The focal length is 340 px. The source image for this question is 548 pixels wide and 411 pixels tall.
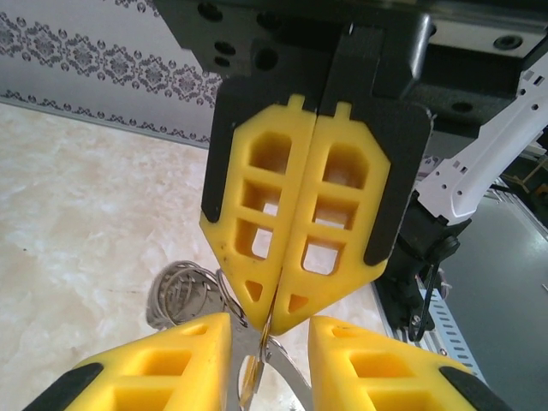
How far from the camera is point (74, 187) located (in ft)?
1.50

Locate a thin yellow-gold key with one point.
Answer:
(250, 378)

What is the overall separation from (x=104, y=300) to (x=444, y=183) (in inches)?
16.22

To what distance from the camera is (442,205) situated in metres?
0.41

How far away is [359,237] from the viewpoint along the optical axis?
8.4cm

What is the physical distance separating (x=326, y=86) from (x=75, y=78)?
673 millimetres

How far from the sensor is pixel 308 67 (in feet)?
0.27

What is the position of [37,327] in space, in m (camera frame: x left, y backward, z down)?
(0.220, -0.317, 0.114)

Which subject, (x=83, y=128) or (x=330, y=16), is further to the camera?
(x=83, y=128)

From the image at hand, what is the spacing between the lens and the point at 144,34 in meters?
0.57

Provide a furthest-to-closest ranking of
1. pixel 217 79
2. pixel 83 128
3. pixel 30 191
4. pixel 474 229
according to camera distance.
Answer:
pixel 474 229
pixel 217 79
pixel 83 128
pixel 30 191

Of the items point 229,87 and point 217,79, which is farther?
point 217,79

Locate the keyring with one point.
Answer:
(295, 381)

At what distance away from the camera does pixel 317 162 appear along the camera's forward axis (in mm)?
82

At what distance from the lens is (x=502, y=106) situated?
9.7 centimetres

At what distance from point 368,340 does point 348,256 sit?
0.02 meters

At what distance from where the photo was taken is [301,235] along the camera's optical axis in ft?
0.28

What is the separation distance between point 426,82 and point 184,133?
0.65 m

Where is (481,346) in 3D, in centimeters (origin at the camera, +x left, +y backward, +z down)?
(-30.5, -47.5, 19.7)
